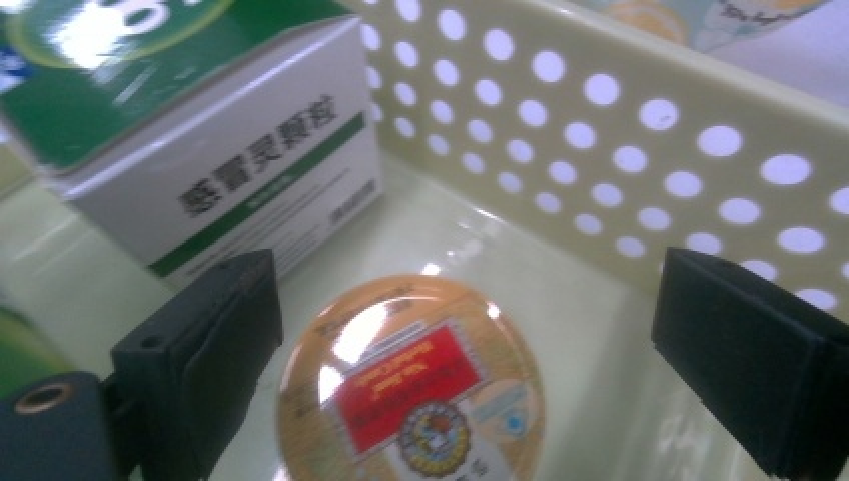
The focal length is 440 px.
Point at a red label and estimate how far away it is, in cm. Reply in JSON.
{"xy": [425, 371], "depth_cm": 11.5}
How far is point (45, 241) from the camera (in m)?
0.16
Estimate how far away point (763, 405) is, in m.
0.07
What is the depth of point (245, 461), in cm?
12.6
